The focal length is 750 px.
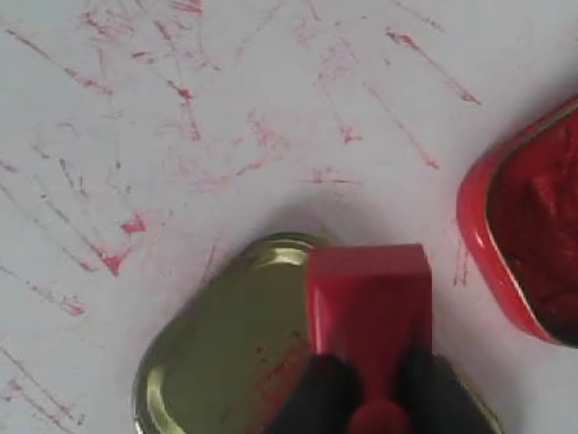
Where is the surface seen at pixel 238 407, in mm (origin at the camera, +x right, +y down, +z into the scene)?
(-17, 63, 254)

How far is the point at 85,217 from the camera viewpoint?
0.790 feet

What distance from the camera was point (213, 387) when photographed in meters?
0.25

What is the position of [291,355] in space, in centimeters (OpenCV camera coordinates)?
(0.1, 4.8, 26.0)

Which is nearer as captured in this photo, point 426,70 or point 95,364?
point 95,364

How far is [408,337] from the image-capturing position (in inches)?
4.40

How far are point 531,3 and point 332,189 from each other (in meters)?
0.12

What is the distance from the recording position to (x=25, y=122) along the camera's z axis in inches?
9.31

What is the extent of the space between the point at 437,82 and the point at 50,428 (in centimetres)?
17.8

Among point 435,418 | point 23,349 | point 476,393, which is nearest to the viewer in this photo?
point 435,418

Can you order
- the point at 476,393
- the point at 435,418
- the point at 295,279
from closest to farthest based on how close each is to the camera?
the point at 435,418 < the point at 295,279 < the point at 476,393

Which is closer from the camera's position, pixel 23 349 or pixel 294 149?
pixel 23 349

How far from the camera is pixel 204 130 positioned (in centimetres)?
25.3

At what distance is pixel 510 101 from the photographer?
29.2 cm

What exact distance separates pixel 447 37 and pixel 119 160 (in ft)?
0.43

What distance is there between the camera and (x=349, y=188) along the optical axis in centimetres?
26.9

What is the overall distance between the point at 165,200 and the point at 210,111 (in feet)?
0.11

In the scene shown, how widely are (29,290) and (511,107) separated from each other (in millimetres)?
187

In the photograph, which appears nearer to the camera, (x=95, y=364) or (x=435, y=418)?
(x=435, y=418)

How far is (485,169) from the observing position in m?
0.27

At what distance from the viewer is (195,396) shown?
24.9 centimetres

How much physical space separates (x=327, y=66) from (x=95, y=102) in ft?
0.26

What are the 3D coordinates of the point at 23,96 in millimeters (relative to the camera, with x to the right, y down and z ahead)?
(-79, -36, 237)
